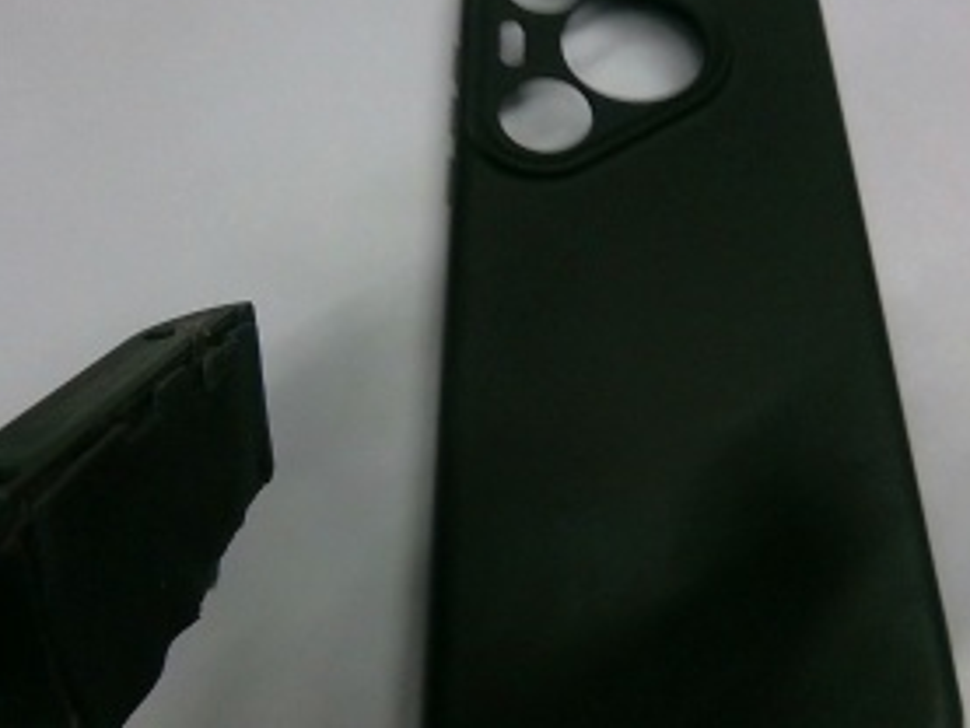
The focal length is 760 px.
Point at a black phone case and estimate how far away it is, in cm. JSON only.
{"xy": [684, 565], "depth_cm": 11.2}
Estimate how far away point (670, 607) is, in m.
0.110
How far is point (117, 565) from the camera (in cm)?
6.4
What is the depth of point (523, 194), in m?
0.136
